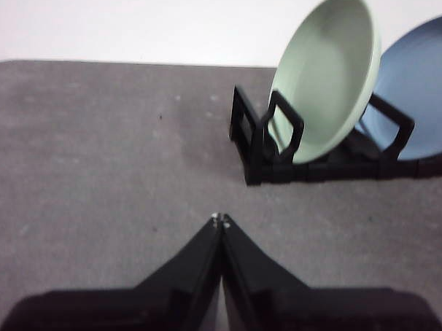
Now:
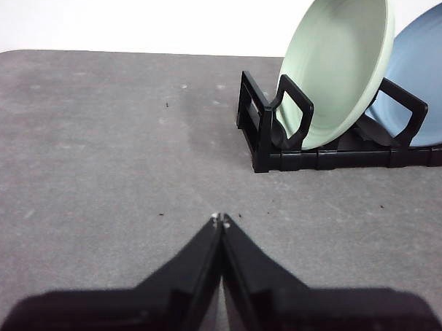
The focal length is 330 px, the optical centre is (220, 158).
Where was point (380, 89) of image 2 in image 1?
[369, 104]
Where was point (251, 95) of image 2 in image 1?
[243, 109]
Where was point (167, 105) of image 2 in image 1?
[161, 117]
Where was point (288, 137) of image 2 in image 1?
[279, 150]
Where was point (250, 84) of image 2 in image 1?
[242, 100]
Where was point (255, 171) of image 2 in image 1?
[247, 184]
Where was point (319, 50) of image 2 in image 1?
[309, 65]
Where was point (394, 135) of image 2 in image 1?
[382, 148]
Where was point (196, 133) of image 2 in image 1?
[189, 145]
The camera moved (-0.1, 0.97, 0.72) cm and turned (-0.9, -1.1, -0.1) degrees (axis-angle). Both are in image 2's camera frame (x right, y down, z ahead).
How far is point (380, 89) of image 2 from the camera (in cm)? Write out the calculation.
Same point in image 1: (369, 104)
Lens distortion: small
Without the rotation = (369, 104) rotated by (0.9, 1.1, 0.1) degrees = (377, 98)
Parallax in y = 98 − 89 = 9 px, too small to triangulate
Depth by eye ≈ 45.5 cm
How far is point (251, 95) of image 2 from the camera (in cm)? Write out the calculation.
Same point in image 1: (243, 109)
Lens distortion: small
Without the rotation = (243, 109) rotated by (0.9, 1.1, 0.1) degrees = (250, 104)
Parallax in y = 104 − 95 = 9 px, too small to triangulate
Depth by eye ≈ 40.0 cm
